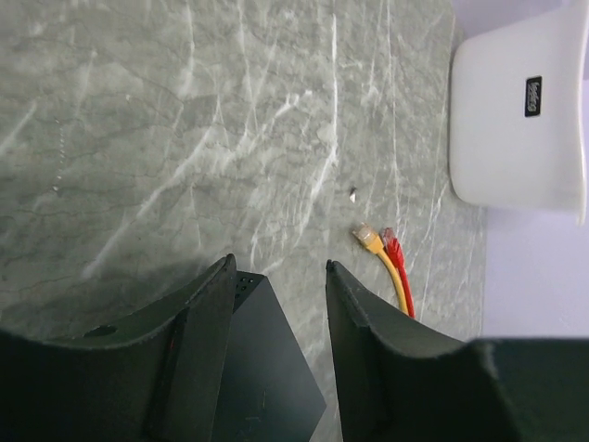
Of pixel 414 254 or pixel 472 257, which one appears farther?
pixel 472 257

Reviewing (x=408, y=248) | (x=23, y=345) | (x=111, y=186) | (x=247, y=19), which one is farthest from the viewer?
(x=408, y=248)

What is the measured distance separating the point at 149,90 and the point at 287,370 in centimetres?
13.8

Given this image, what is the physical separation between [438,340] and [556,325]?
2.670 feet

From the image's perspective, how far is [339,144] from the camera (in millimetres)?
260

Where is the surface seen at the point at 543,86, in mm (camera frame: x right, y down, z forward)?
(281, -152, 407)

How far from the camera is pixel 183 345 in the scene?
8.1 centimetres

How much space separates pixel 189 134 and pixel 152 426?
118mm

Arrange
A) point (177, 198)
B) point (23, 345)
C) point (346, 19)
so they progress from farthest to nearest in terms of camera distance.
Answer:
point (346, 19) > point (177, 198) > point (23, 345)

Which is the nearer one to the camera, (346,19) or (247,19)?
(247,19)

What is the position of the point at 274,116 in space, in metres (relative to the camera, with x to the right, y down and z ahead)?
(-0.011, -0.058, 0.202)

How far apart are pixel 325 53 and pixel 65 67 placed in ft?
0.552

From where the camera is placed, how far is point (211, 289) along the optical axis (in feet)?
0.356

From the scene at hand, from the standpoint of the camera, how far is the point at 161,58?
0.146 metres

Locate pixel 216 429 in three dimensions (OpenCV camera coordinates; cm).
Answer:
(-3.0, 8.1, 13.9)

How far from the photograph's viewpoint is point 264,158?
0.197 metres

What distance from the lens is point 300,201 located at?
0.223 m

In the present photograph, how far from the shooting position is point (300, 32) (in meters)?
0.219

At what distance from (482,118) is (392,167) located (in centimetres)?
20.1

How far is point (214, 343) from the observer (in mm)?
114

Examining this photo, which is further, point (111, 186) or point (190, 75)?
point (190, 75)

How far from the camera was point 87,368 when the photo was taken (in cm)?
4.6

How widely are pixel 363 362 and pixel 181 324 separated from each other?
0.041 meters
